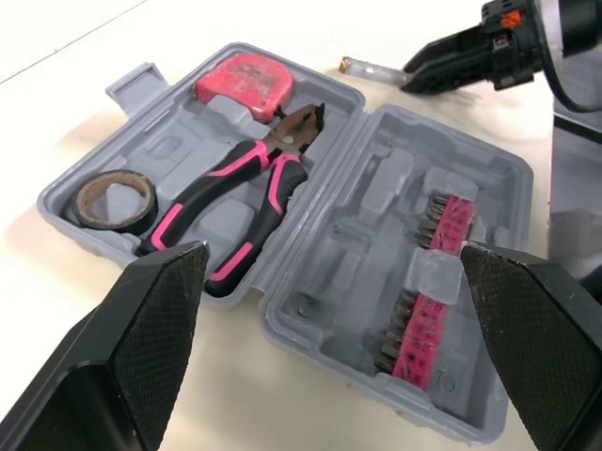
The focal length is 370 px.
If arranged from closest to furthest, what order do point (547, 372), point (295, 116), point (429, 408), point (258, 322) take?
1. point (547, 372)
2. point (429, 408)
3. point (258, 322)
4. point (295, 116)

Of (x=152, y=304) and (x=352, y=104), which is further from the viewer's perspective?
(x=352, y=104)

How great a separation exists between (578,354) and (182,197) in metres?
0.186

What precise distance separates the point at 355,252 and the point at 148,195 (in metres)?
0.120

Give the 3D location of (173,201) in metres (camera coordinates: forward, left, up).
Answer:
(0.205, 0.072, 0.012)

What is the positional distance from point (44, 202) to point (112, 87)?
0.083 m

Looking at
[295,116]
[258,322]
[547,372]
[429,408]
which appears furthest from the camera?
[295,116]

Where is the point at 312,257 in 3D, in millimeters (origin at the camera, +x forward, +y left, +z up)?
(201, -5, -19)

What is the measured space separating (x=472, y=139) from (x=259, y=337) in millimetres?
207

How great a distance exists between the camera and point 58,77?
0.280 meters

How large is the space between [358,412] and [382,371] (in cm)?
2.1

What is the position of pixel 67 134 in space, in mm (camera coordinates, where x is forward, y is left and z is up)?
(245, 158, 59)

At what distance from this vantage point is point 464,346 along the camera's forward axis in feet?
0.625

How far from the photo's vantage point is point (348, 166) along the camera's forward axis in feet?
0.791

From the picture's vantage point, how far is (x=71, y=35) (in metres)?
0.316

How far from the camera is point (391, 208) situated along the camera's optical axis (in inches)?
9.07

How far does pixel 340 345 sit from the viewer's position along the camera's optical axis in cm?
17.9

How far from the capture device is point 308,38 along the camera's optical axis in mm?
368

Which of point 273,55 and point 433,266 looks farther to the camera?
point 273,55

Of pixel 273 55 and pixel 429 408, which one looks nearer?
pixel 429 408

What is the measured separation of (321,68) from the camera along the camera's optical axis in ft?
1.112

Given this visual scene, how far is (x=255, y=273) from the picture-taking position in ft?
0.606

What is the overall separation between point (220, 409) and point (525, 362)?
0.424ft
